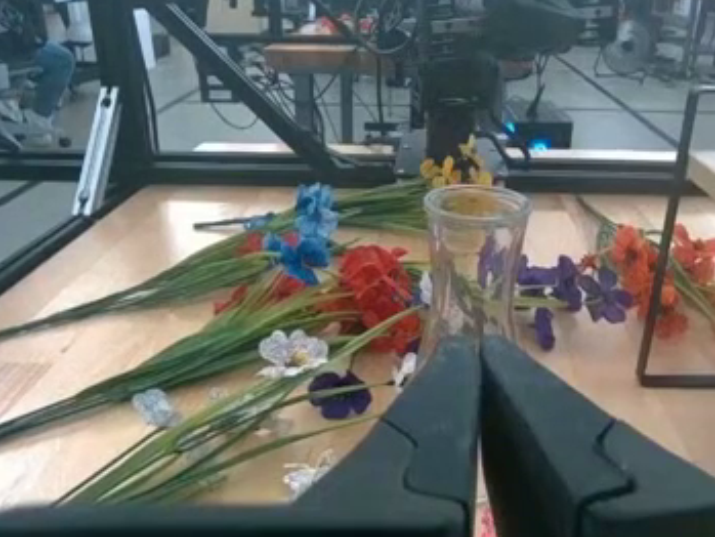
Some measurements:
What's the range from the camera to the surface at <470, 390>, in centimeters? Approx. 8.2cm.
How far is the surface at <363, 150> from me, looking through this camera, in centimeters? Approx. 86.1cm.
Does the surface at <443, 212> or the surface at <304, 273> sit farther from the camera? The surface at <304, 273>.
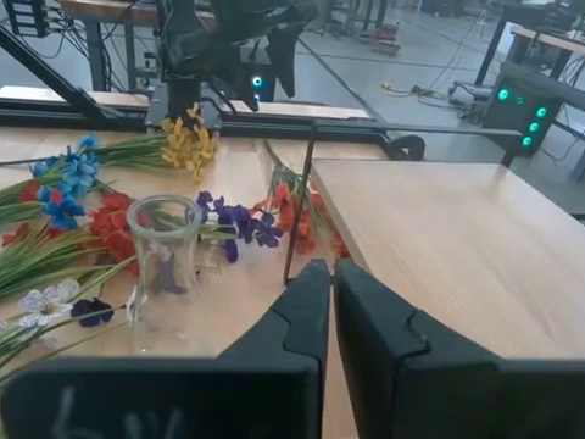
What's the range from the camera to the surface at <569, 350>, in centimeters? Approx. 19.0cm.
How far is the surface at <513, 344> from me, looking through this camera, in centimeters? Approx. 18.9cm.
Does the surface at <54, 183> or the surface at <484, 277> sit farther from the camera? The surface at <54, 183>.
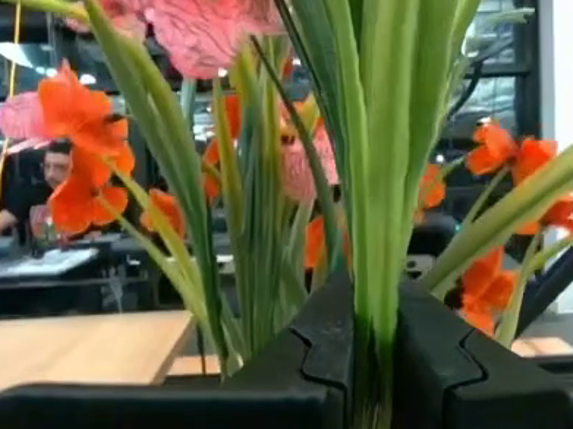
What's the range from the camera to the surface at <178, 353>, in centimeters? Approx. 36.9cm.
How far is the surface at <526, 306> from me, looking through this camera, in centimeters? Approx. 51.0cm.
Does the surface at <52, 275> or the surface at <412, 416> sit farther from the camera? The surface at <52, 275>.
